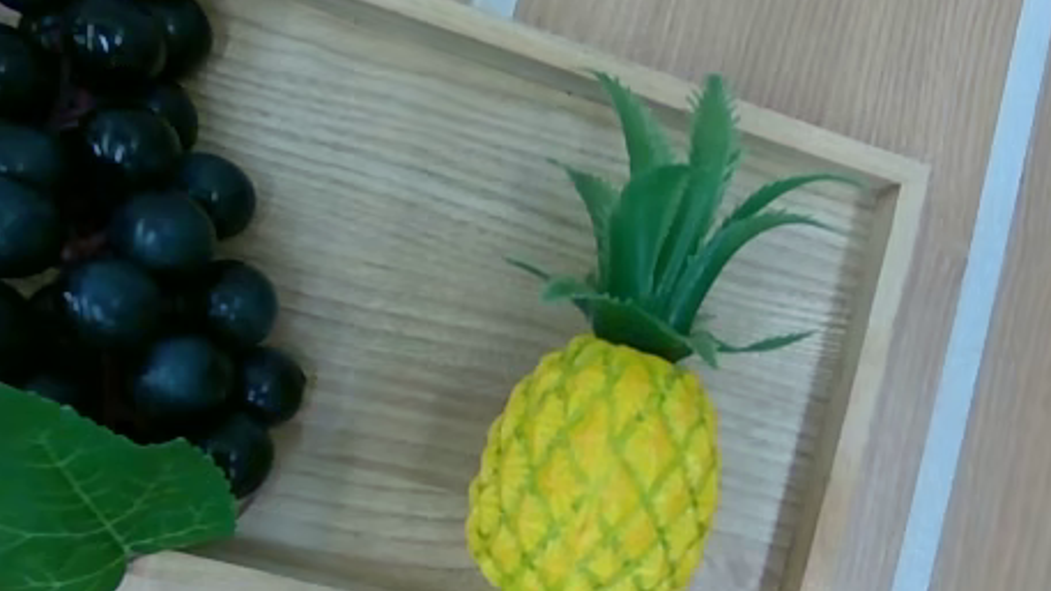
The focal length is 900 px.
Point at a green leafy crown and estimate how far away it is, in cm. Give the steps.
Position in the image: (665, 251)
Endpoints: (639, 347), (735, 130)
Size in the image = √((735 − 639)² + (347 − 130)²) = 237 px
True size ≈ 5.2 cm
Distance = focal length × true size ÷ size in the image = 900 × 5.2 ÷ 237 = 19.7 cm
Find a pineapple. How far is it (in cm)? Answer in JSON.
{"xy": [594, 493], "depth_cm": 19.1}
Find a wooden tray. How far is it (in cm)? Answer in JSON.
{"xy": [396, 120], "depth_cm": 24.0}
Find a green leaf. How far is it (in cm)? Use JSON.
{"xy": [63, 500], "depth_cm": 18.6}
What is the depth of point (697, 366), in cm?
25.5
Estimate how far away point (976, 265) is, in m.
0.28
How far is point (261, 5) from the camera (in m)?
0.23
